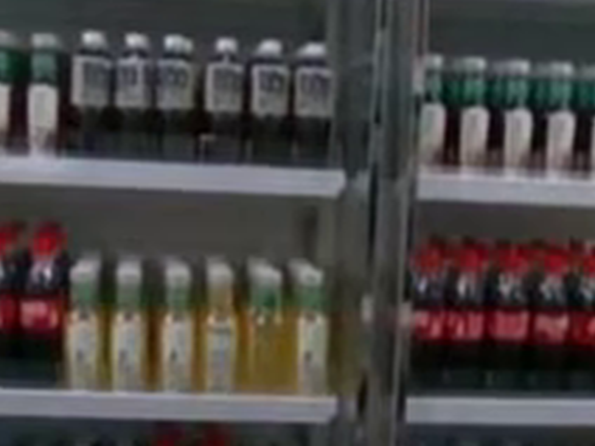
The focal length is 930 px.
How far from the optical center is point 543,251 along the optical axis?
1678 millimetres

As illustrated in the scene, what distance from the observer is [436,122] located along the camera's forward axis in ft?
5.06

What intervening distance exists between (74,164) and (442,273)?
2.029 ft

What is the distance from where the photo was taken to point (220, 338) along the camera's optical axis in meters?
1.46

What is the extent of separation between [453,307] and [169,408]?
19.39 inches

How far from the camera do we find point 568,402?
151.1 centimetres

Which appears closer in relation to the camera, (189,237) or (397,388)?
(397,388)

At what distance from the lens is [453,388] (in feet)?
5.00

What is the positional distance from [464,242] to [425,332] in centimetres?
27.2

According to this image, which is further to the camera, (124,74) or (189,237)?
(189,237)

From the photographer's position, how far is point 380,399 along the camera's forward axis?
1.40 meters

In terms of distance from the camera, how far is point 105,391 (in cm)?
141.6

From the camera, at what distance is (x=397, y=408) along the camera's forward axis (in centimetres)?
140.3

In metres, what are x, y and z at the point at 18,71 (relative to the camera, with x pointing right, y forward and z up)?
(-0.444, 1.448, 0.238)

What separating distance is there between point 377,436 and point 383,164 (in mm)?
414

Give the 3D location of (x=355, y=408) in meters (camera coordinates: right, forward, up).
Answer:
(0.087, 1.422, -0.288)

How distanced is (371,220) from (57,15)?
2.382ft

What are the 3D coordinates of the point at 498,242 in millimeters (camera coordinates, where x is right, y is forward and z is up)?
(367, 1737, -39)

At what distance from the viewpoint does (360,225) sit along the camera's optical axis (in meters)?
1.44

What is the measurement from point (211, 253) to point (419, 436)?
530mm
